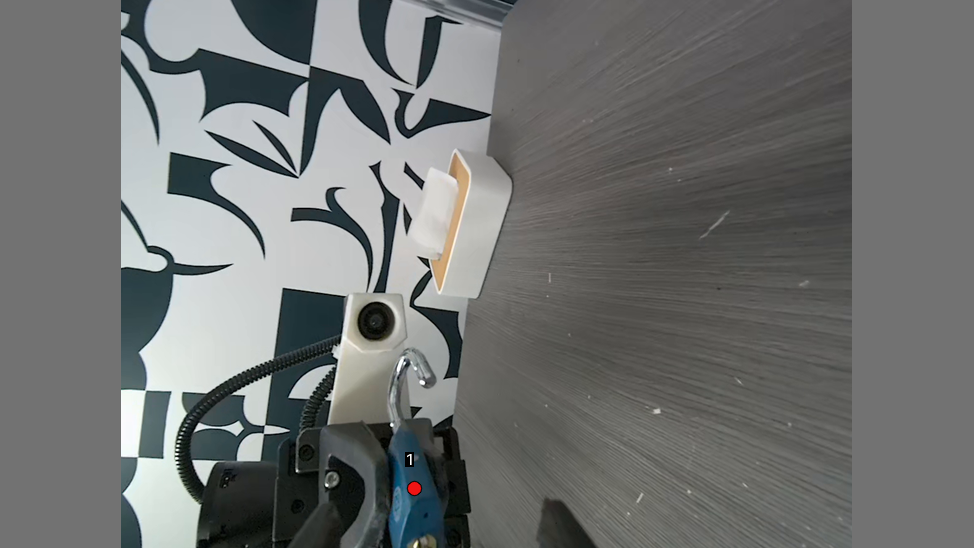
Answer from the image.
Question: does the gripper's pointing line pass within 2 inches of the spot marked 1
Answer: yep

